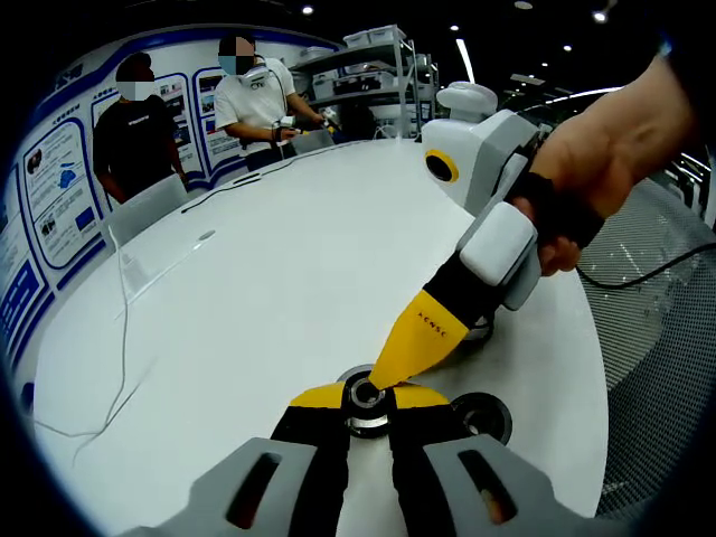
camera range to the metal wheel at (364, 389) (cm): 12.3
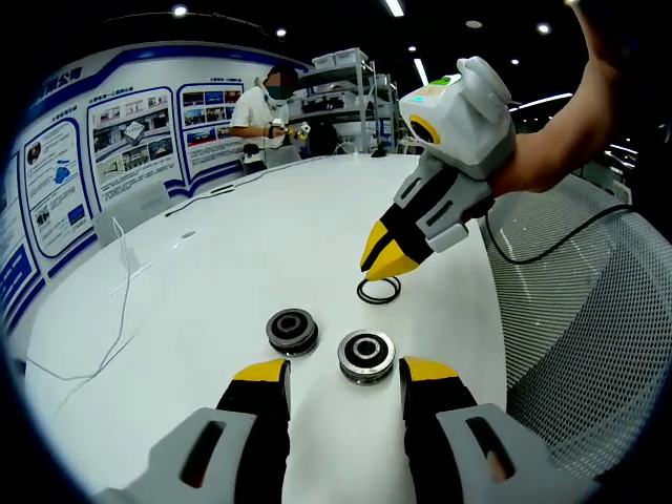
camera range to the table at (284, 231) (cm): 39.1
